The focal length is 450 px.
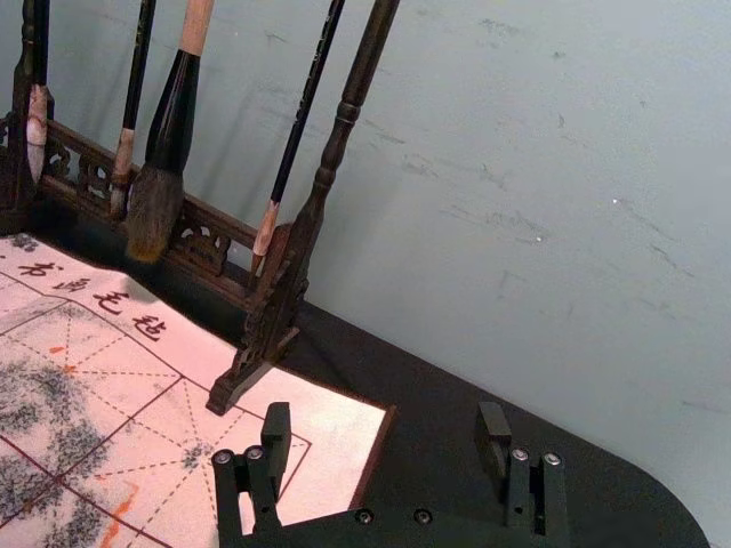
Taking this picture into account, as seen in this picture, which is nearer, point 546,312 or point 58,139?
point 58,139

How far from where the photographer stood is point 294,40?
0.38 metres

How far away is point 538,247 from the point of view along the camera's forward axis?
378mm

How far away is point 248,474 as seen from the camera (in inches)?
5.66

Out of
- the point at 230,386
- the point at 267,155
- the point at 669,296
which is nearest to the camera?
the point at 230,386

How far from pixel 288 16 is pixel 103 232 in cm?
26.0

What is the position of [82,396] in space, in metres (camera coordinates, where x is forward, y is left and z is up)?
(0.265, 0.166, -0.073)

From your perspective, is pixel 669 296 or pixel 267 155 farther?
pixel 267 155

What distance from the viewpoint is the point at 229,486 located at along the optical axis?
0.14 metres

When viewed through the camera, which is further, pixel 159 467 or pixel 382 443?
pixel 382 443

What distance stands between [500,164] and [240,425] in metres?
0.28

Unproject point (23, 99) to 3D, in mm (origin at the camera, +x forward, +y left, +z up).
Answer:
(331, 252, 129)

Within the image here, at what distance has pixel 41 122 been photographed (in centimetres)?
32.9

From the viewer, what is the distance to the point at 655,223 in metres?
0.35

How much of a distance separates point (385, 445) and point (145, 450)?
15.4 centimetres

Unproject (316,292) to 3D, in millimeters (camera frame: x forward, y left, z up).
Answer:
(447, 45, -19)

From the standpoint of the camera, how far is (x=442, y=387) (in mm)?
405

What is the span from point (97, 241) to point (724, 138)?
0.51 meters

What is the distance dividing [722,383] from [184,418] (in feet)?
1.38

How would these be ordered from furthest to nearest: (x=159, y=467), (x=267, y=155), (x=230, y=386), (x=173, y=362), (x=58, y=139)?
1. (x=267, y=155)
2. (x=58, y=139)
3. (x=173, y=362)
4. (x=230, y=386)
5. (x=159, y=467)

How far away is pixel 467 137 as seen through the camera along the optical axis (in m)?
0.37

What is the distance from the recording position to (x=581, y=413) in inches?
16.23

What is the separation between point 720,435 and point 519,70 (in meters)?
0.35
